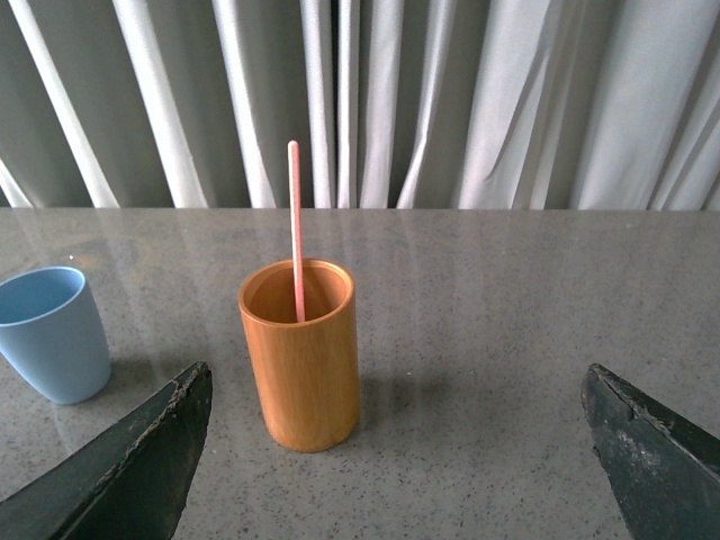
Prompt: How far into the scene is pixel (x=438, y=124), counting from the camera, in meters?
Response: That's 0.638 meters.

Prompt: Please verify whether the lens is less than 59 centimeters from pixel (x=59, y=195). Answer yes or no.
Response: No.

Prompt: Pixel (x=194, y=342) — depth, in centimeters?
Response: It's about 45.8 centimeters away.

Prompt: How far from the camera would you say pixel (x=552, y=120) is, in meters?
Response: It's 0.616 meters away.

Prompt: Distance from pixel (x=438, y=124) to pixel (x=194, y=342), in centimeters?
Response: It comes to 43.9 centimeters.

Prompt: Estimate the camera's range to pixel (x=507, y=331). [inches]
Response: Roughly 18.2 inches.

